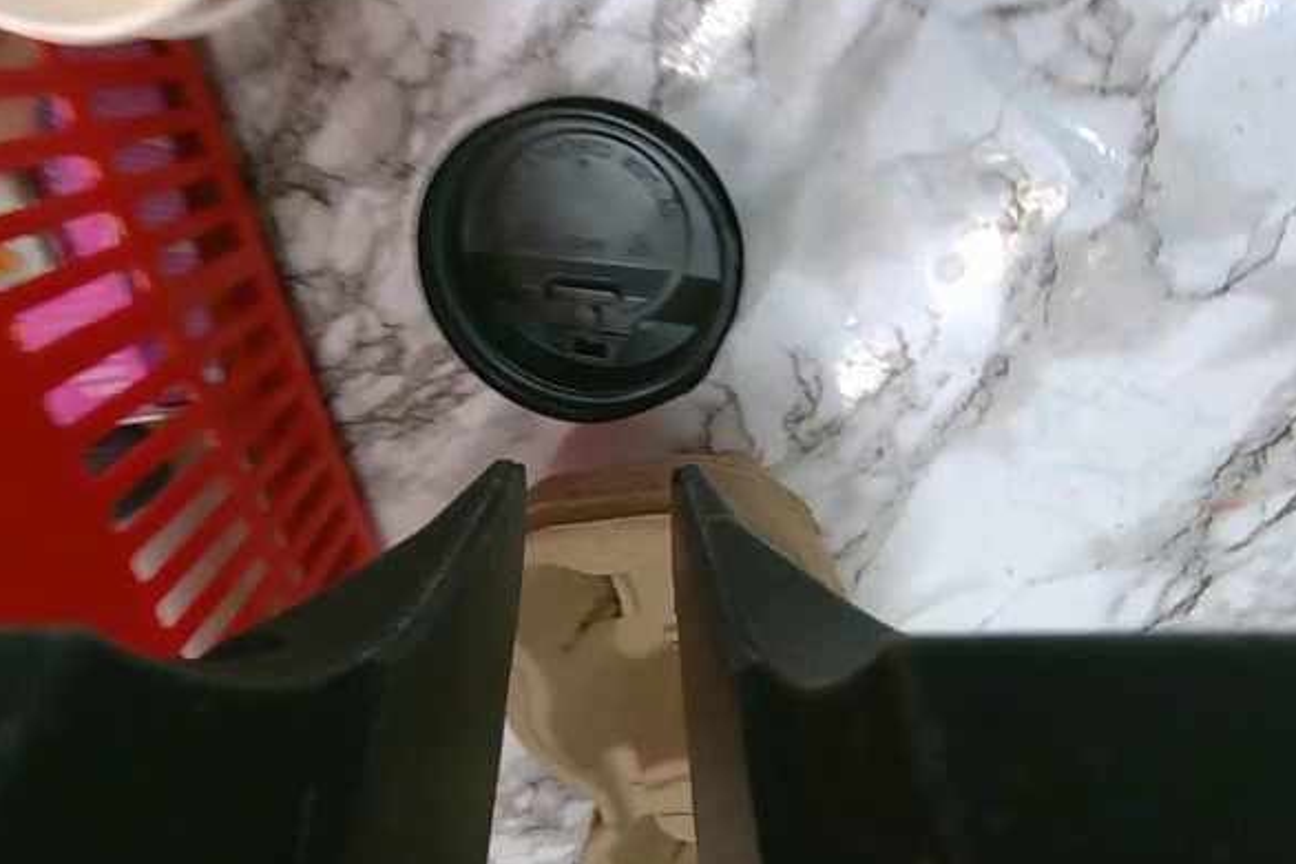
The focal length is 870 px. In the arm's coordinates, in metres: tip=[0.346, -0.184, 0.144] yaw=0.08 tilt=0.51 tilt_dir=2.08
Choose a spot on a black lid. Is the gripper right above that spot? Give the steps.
Black lid: at (576, 230)
Spot straight below the gripper: (697, 287)
Error right in the picture ≈ -0.036 m
Error up in the picture ≈ 0.013 m
Picture right, in the arm's axes = (cos(yaw), sin(yaw)) = (cos(0.08), sin(0.08)) = (0.997, 0.080)
Picture up, in the arm's axes = (-sin(yaw), cos(yaw)) = (-0.080, 0.997)
Move = error right · picture right + error up · picture up = -0.036 · (0.997, 0.080) + 0.013 · (-0.080, 0.997) = (-0.037, 0.010) m
New position = tip + move = (0.346, -0.184) + (-0.037, 0.010) = (0.309, -0.174) m
Length of the move = √((-0.037)² + 0.010²) = 0.038 m
Lined up (within 0.02 m)? 0.038 ≥ 0.02, so no
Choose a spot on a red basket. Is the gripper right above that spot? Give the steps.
Red basket: at (133, 473)
Spot straight below the gripper: (697, 287)
Error right in the picture ≈ -0.128 m
Error up in the picture ≈ -0.033 m
Picture right, in the arm's axes = (cos(yaw), sin(yaw)) = (cos(0.08), sin(0.08)) = (0.997, 0.080)
Picture up, in the arm's axes = (-sin(yaw), cos(yaw)) = (-0.080, 0.997)
Move = error right · picture right + error up · picture up = -0.128 · (0.997, 0.080) + (-0.033) · (-0.080, 0.997) = (-0.125, -0.043) m
New position = tip + move = (0.346, -0.184) + (-0.125, -0.043) = (0.221, -0.227) m
Length of the move = √((-0.125)² + (-0.043)²) = 0.132 m
Lined up (within 0.02 m)? 0.132 ≥ 0.02, so no
